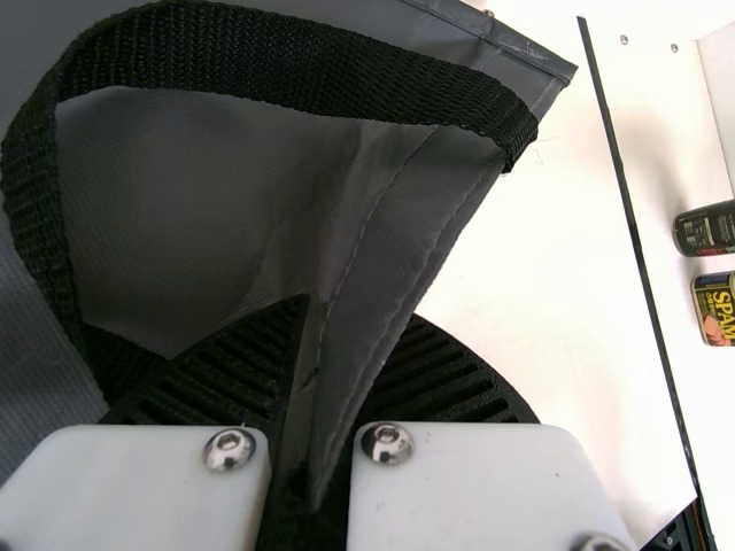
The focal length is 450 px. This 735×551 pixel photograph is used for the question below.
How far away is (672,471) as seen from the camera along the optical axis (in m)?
0.511

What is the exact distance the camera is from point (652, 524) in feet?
1.577

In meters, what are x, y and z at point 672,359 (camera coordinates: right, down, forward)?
(0.371, 0.111, 0.539)

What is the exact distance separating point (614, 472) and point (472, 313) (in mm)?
248

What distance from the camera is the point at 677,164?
0.604 m

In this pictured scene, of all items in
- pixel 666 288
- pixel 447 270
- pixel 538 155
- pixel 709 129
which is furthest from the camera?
pixel 709 129

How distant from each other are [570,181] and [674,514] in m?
0.395

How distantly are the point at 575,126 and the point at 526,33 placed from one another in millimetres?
115

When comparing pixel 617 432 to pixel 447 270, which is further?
pixel 617 432

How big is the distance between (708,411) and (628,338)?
18.6 centimetres

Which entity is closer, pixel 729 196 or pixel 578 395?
pixel 578 395

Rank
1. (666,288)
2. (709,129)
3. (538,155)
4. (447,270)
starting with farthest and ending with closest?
(709,129)
(666,288)
(538,155)
(447,270)

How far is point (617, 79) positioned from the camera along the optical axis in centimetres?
55.5

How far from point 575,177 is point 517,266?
0.475 ft

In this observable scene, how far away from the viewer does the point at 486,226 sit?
0.411 metres

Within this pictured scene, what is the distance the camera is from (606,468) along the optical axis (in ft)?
1.490

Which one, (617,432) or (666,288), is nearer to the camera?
(617,432)

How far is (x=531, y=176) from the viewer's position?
1.482ft

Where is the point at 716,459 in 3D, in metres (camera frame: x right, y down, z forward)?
(0.440, 0.242, 0.560)

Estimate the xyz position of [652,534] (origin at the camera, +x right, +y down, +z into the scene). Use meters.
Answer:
(0.308, 0.286, 0.478)

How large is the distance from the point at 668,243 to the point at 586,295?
19.1 centimetres

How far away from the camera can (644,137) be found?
57.1cm

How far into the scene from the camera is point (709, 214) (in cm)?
53.8
